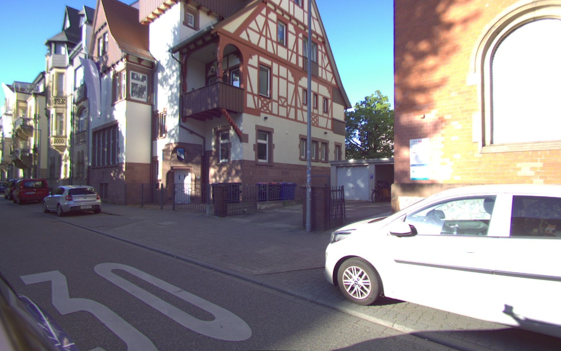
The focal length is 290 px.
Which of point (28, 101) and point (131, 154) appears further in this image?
point (28, 101)

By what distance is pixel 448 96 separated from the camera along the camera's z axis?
6.29 meters

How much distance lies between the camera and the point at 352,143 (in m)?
38.1

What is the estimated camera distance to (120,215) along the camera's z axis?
13.9 metres

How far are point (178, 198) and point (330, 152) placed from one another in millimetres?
11716

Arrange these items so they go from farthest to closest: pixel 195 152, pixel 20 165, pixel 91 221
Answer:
1. pixel 20 165
2. pixel 195 152
3. pixel 91 221

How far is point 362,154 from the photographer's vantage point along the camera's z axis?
3651 cm

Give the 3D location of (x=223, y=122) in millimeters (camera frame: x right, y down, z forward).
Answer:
(-3085, -2933, 17093)

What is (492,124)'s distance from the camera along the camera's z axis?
591cm

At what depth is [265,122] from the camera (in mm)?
17297

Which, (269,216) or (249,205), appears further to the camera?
(249,205)

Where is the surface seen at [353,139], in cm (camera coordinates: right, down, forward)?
(933, -411, 3498)

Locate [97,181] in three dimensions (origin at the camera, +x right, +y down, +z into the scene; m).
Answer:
(-12.80, 0.49, 20.92)

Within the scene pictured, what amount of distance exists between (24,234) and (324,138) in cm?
1798

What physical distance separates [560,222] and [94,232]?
11.0 metres

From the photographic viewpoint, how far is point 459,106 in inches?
242

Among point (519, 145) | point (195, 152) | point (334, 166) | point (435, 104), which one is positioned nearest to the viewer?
point (519, 145)

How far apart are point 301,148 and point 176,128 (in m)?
8.18

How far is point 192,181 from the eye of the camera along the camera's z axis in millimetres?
17835

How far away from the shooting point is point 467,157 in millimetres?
6050

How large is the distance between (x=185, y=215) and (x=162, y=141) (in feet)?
23.7

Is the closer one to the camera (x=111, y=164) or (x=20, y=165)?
(x=111, y=164)

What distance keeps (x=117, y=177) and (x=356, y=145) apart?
1142 inches
